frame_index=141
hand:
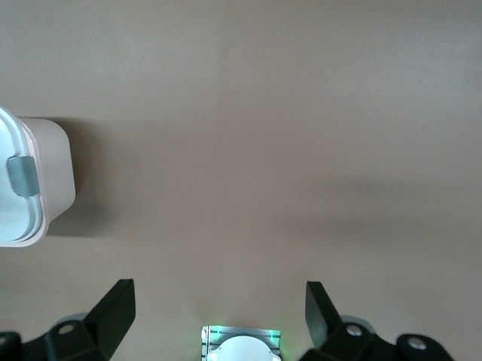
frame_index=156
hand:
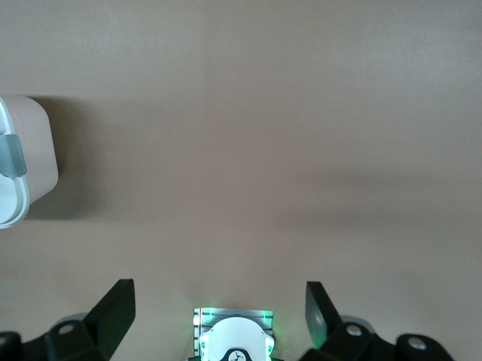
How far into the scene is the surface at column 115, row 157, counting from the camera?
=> 60.6 cm
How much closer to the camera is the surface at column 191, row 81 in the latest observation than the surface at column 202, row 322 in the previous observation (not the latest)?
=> 16.0 cm
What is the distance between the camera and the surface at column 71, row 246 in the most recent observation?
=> 66.8 cm
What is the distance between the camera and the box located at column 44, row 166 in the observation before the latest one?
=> 50.7 cm
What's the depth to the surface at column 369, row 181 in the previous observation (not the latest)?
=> 61.5 cm
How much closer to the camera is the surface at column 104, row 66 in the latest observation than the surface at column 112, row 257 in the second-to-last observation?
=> 12.9 cm
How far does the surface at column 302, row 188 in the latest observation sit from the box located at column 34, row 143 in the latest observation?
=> 51.9 cm
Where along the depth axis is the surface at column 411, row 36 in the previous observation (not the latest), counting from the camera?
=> 54.2 cm
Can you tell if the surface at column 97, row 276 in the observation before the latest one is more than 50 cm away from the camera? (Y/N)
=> Y
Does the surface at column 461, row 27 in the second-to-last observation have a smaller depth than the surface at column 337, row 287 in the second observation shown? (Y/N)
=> Y
